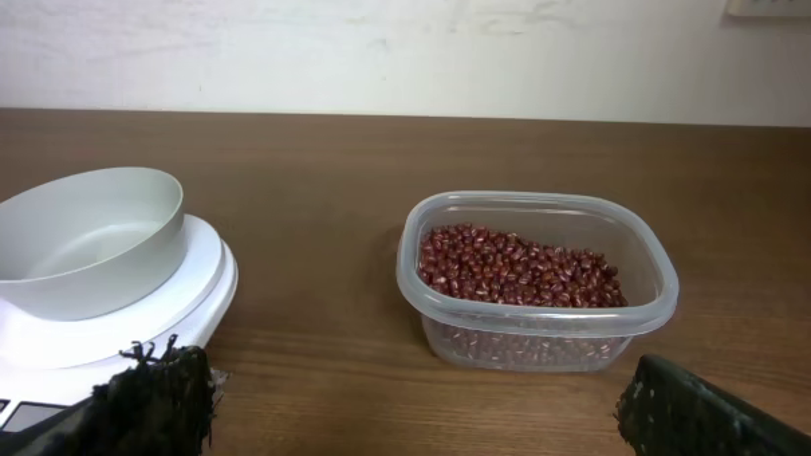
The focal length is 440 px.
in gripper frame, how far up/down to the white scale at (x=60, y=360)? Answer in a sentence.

For the arm to point straight at the white scale at (x=60, y=360), its up/down shift in the gripper's own frame is 0.109 m down.

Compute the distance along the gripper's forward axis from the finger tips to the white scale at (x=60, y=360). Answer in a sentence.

Counting only the direction the gripper points, the white scale is ahead of the jaw tips by 0.118 m.

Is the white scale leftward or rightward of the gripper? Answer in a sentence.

With the gripper as reference, the white scale sits to the left.

